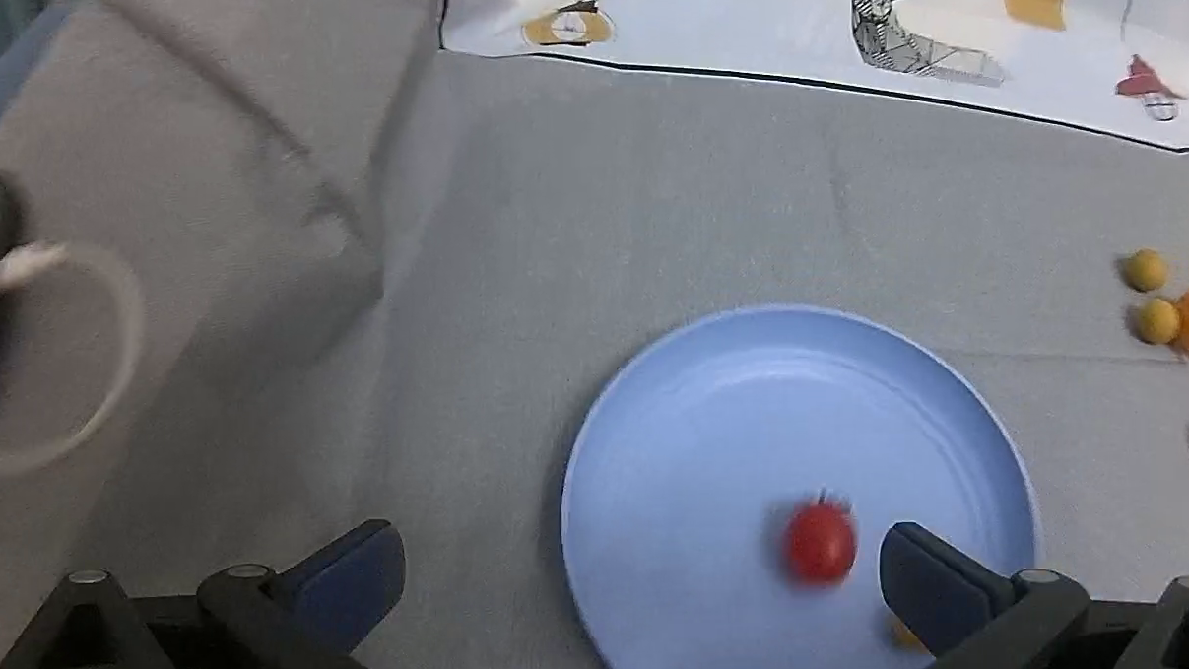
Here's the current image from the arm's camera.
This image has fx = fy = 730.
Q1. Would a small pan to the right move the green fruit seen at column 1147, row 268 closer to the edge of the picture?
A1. no

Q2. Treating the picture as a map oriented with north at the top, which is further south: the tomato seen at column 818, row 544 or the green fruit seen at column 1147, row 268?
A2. the tomato

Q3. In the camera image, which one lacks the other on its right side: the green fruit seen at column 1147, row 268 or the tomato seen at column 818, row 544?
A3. the green fruit

